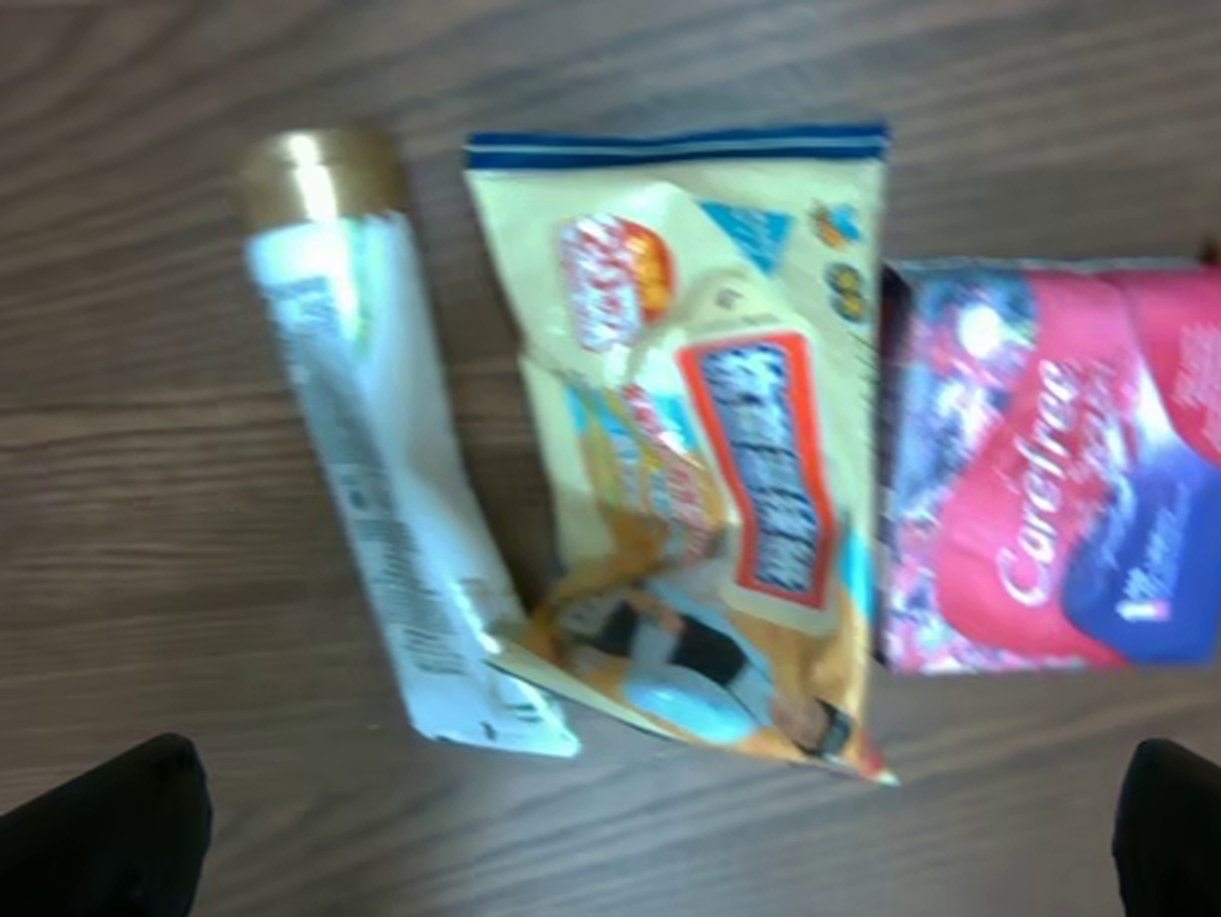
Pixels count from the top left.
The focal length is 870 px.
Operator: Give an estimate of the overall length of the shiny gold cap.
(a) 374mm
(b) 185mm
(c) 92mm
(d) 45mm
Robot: (d) 45mm
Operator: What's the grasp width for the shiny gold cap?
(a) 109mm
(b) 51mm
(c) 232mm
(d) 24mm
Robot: (d) 24mm
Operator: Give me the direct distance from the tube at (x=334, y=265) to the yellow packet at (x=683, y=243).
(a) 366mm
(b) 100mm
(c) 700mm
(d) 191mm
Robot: (b) 100mm
